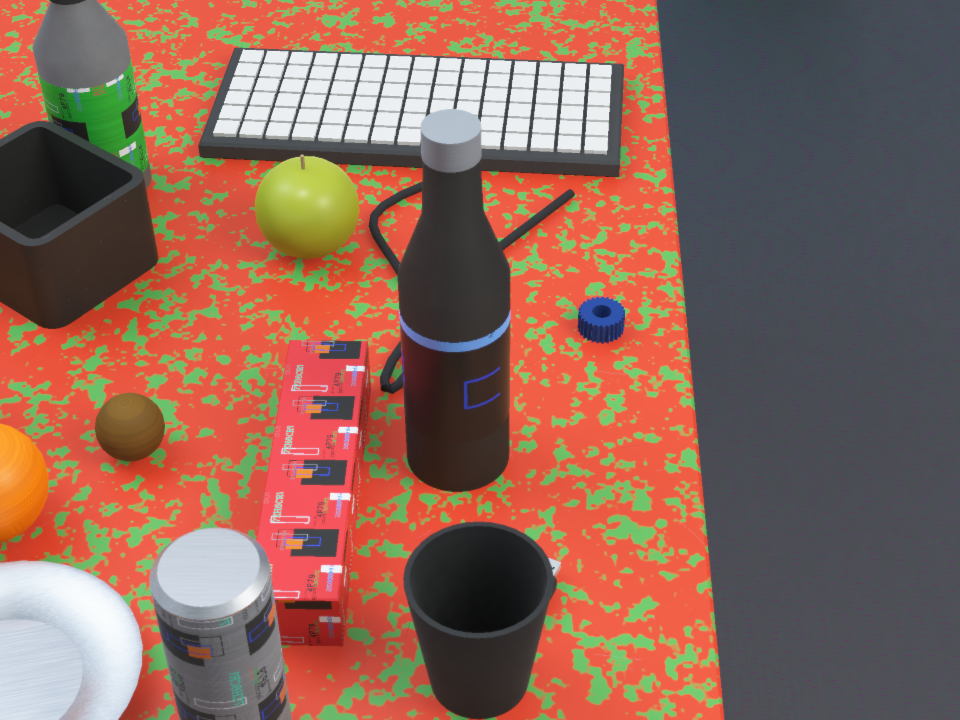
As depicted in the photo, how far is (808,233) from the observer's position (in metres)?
2.297

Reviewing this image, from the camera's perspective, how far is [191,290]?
3.501 ft

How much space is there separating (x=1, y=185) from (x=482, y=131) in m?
0.335

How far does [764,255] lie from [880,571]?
0.570 meters

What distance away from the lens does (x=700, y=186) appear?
237.9 cm

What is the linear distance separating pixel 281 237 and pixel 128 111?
0.478 ft

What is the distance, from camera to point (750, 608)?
5.927ft

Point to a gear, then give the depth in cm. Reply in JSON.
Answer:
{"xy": [601, 319], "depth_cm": 102.1}

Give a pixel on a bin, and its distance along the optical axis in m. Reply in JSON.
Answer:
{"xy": [81, 247], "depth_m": 1.022}

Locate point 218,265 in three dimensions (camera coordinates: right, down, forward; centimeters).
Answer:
(-17.4, -6.3, 108.6)

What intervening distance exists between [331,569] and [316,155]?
1.350ft

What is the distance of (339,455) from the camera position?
0.902 m

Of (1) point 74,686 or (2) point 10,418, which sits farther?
(2) point 10,418

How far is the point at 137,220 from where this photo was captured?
3.453ft

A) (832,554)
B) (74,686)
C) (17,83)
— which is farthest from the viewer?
(832,554)

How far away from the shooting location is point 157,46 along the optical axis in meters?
1.286

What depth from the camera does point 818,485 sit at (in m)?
1.942

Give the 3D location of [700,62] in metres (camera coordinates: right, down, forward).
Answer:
(0.355, -0.478, 2.624)

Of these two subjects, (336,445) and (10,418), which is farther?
(10,418)
